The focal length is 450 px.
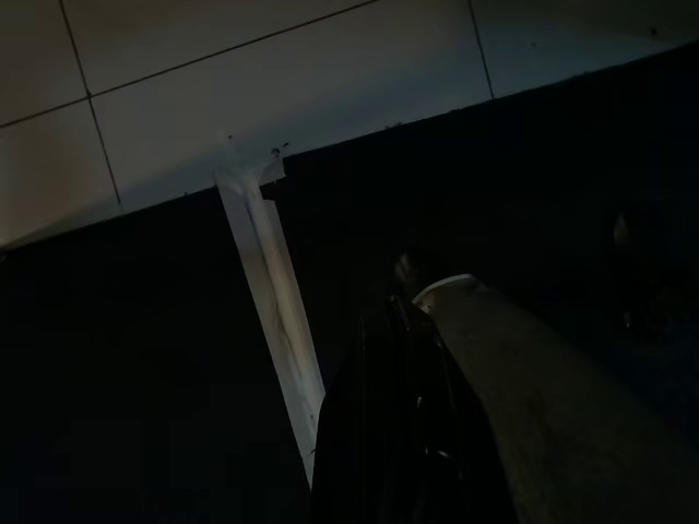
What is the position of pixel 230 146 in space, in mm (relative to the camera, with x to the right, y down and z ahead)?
(-167, -154, 601)

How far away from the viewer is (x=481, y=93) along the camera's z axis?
583mm

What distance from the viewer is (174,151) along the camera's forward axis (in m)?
0.608

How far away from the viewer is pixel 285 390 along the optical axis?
0.630 meters

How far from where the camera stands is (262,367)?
2.062ft

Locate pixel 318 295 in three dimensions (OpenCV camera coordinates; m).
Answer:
(-0.049, 0.048, 0.608)

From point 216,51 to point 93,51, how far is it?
176mm

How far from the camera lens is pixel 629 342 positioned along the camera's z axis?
0.579 m

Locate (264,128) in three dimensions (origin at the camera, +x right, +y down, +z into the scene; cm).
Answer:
(-12.0, -17.8, 59.6)

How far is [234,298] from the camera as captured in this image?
0.624 meters

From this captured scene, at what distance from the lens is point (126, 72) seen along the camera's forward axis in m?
0.606

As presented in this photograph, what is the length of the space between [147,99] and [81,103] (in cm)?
9.7

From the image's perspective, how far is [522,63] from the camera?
0.580 m

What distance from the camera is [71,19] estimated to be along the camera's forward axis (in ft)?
1.989

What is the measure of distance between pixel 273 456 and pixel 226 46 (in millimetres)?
577

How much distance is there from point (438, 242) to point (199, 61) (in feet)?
1.335

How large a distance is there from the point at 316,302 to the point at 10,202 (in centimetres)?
46.1

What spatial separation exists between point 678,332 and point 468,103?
0.407 m
